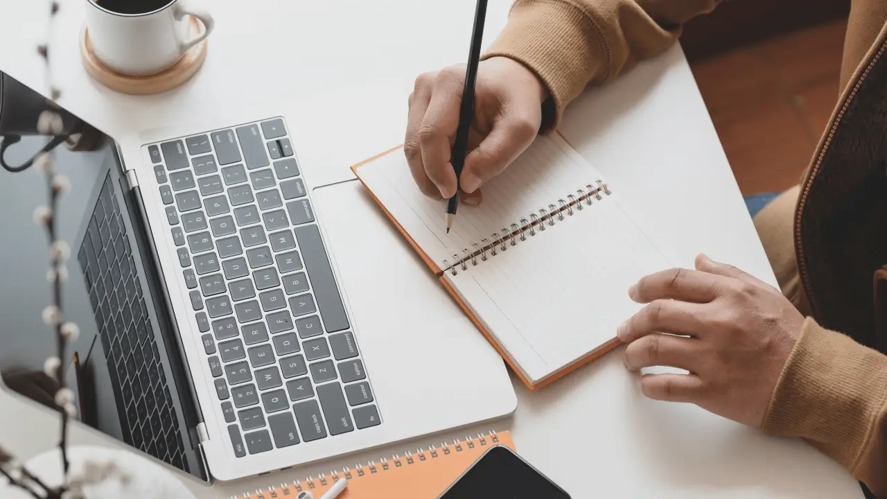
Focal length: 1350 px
<question>Distance between the open notebook located at (529,254) and the orange notebook cover located at (398,474) please
Report lengths in centimetres.</question>
<answer>About 21.4 centimeters.</answer>
<question>Determine the length of the laptop keyboard located at (262,289). Report lengths in centimetres.</question>
<answer>About 25.6 centimeters.</answer>
<question>The smartphone located at (503,479) — depth, in centimetres?</question>
<answer>About 98.3 centimeters.</answer>
<question>What would the orange notebook cover located at (398,474) measure tip to tip, in centimetres?</question>
<answer>About 20.3 centimeters.</answer>
